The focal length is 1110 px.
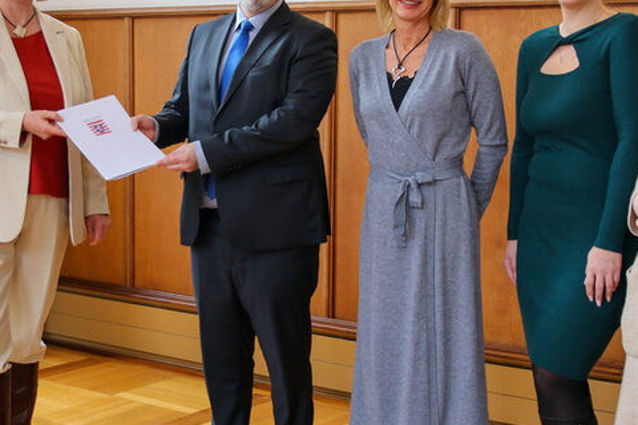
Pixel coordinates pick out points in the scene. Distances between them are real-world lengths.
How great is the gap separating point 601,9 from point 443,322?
35.9 inches

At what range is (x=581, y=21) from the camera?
286 cm

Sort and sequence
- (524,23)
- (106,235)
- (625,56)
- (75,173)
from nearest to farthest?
(625,56) → (75,173) → (524,23) → (106,235)

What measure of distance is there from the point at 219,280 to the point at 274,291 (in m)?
0.19

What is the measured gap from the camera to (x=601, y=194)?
2780 mm

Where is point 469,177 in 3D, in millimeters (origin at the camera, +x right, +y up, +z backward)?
(432, 102, -3226)

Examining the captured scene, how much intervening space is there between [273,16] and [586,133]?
98 centimetres

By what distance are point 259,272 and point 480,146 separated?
0.72 m

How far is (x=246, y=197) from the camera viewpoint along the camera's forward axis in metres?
3.17

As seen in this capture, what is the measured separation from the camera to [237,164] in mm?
3121

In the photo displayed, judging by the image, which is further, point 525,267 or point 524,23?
point 524,23

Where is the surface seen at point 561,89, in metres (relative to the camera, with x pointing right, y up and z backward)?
(0.60, 0.31, -2.81)

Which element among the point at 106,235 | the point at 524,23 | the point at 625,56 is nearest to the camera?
the point at 625,56

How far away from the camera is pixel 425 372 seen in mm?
3036

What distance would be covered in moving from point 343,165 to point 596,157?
1.96 m

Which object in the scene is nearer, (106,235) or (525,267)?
(525,267)

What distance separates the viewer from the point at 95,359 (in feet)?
17.3

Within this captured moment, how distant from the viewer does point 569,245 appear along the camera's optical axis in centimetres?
282

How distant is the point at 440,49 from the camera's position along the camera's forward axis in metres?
3.01

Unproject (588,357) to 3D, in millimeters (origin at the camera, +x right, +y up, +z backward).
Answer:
(669, -362, -2843)

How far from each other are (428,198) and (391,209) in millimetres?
105

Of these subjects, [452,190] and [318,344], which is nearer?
[452,190]

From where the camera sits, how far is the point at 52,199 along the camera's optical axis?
10.5ft
